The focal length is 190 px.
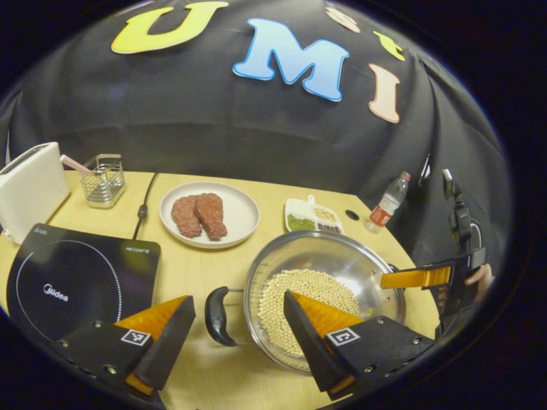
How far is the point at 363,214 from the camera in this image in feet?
2.172

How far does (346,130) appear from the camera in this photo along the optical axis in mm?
604

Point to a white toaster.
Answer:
(28, 188)

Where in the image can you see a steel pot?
(330, 256)

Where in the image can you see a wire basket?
[102,179]

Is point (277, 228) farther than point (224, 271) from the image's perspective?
Yes

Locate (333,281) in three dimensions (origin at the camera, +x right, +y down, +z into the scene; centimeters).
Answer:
(12.3, 16.4, 31.4)

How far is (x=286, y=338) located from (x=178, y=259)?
0.225m

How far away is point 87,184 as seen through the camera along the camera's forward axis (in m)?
0.235

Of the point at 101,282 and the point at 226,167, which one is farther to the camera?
the point at 226,167

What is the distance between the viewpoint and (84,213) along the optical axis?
239 mm

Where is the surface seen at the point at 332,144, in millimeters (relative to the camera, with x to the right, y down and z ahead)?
(228, -253, 623)

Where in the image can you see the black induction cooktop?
(74, 279)

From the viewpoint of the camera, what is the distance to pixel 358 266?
1.043ft

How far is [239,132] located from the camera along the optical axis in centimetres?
50.8

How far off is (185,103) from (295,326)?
577mm

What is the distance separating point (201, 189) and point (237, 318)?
1.150 feet

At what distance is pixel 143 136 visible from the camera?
404 millimetres

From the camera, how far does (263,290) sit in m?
0.251

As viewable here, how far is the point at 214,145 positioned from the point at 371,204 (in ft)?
2.626

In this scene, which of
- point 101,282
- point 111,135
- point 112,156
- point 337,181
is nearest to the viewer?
point 101,282
